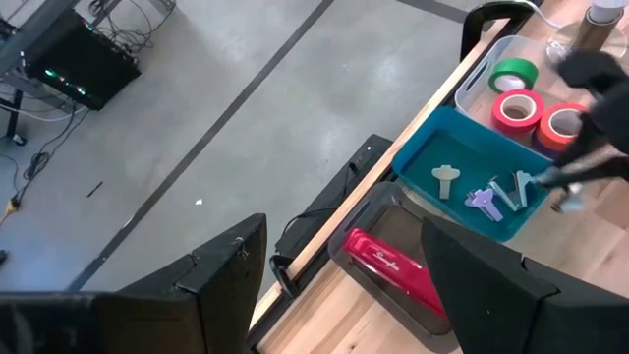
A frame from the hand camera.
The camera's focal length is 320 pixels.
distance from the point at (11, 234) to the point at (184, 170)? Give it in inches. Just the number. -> 61.2
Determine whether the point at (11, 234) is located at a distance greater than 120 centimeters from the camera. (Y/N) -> Y
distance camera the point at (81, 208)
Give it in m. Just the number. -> 2.134
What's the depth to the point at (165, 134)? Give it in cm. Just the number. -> 208.9
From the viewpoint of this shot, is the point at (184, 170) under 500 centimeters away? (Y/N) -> Y
